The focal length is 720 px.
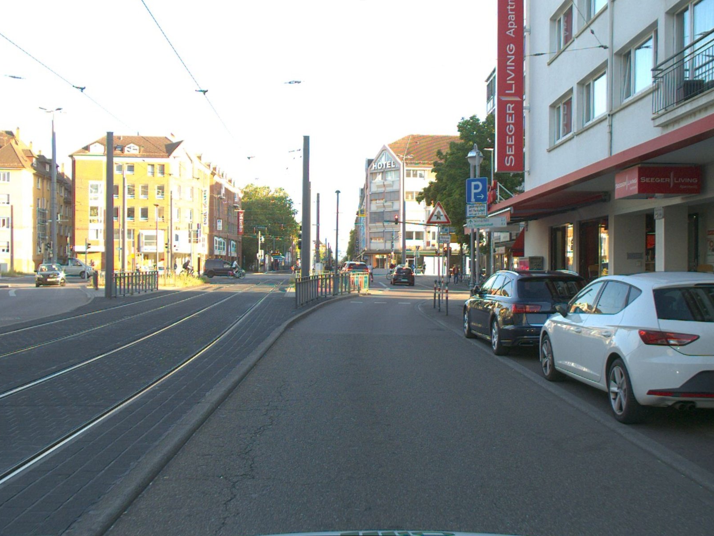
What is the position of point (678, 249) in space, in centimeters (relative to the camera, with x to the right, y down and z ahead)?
(700, -38, 1568)

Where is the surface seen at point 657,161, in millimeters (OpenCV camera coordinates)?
(5786, -1940, 13824)

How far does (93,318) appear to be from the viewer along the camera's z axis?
1918 cm

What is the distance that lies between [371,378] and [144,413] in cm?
377

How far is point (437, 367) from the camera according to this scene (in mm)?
11181

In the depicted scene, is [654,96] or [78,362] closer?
[78,362]

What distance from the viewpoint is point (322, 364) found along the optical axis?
11245mm

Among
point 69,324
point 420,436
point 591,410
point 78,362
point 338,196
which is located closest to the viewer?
point 420,436

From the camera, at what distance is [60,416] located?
699 cm

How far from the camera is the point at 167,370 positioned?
9985 millimetres

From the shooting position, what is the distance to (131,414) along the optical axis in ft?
23.3

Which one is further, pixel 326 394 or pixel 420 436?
pixel 326 394

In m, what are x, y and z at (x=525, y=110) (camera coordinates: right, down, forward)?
(6.38, -5.68, 27.25)

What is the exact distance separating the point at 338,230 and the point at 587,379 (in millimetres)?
25241

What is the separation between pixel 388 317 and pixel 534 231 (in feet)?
27.2

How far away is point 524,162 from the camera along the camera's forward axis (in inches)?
1072

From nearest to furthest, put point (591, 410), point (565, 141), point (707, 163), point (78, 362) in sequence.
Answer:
point (591, 410) → point (78, 362) → point (707, 163) → point (565, 141)

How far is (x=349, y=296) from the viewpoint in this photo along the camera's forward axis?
1282 inches

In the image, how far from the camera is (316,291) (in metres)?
28.5

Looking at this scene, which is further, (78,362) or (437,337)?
(437,337)

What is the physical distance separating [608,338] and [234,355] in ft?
19.8

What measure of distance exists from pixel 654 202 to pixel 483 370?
7872 mm

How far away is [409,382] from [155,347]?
5190mm
